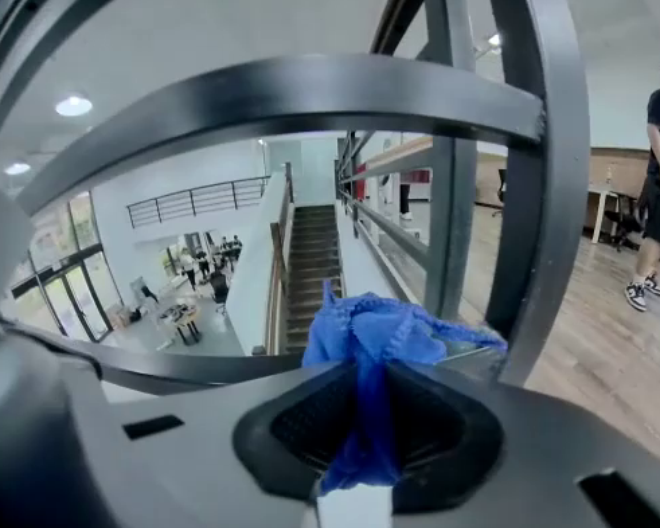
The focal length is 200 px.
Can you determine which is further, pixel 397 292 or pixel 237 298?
pixel 237 298

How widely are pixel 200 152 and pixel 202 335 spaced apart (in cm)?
548.8

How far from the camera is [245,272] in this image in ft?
9.527

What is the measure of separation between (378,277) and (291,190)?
17.750ft

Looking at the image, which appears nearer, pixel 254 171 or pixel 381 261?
pixel 381 261

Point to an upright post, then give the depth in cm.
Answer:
(452,163), 21.1 cm

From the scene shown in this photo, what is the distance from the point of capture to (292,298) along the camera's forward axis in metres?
4.335

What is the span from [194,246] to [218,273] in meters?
4.802

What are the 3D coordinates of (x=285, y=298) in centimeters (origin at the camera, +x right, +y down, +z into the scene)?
(-94.0, 73.0, 428.7)

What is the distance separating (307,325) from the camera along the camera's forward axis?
3966 millimetres

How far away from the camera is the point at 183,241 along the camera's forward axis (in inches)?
373.30

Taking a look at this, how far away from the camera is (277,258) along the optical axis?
168.34 inches

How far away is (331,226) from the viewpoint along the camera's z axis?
540.9cm

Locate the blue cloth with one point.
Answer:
[382, 333]

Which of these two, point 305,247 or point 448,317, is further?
point 305,247

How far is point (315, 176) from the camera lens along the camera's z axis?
23.813 feet

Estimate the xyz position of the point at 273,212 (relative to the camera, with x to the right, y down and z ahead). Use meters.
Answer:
(-1.259, -1.111, 4.424)

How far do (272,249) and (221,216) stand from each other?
3253 mm

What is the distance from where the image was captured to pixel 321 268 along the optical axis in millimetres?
4714
